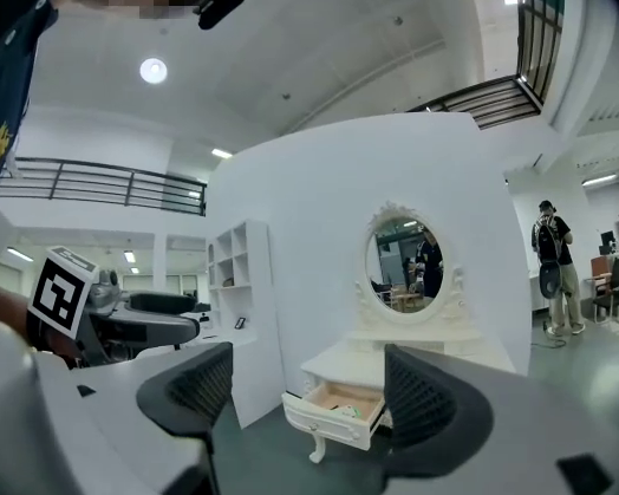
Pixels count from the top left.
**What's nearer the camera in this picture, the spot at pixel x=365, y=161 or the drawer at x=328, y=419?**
The drawer at x=328, y=419 is closer to the camera.

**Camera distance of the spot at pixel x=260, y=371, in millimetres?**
Maybe 1468 millimetres.

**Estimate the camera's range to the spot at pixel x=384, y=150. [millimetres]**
1152 millimetres or so.

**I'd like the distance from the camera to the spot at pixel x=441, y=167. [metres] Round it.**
It's roughly 0.91 metres from the lens.

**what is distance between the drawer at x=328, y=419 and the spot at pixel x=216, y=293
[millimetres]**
Around 2103 millimetres, point to point.

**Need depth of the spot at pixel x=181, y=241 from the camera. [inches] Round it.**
Approximately 134 inches.

